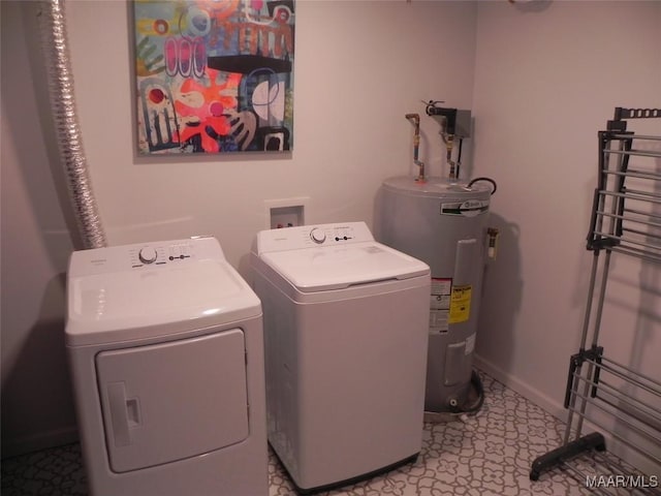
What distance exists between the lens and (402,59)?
2.37 metres

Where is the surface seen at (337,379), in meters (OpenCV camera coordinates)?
(0.02, 0.46, 1.70)

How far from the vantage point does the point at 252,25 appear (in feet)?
6.50

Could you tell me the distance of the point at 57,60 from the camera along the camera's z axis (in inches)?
63.8

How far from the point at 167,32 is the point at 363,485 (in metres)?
1.88

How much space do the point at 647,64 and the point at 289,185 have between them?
1.48 meters

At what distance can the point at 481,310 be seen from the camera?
106 inches

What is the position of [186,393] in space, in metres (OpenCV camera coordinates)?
(-0.40, 0.40, 1.35)

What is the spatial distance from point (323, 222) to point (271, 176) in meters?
0.35

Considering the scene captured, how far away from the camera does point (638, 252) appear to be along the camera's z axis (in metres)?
1.90

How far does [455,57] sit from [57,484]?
8.53ft

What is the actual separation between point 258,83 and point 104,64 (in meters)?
0.58

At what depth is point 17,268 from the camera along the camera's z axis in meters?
1.85

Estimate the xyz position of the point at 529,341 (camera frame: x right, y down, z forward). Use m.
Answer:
(0.99, 0.46, 2.42)

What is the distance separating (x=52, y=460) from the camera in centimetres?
198

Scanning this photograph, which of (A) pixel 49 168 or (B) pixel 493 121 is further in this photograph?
(B) pixel 493 121

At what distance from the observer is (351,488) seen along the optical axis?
1.87 m

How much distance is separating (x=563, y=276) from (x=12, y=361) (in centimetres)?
235

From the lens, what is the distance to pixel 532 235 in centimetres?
234

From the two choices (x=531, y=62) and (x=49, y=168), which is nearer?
(x=49, y=168)
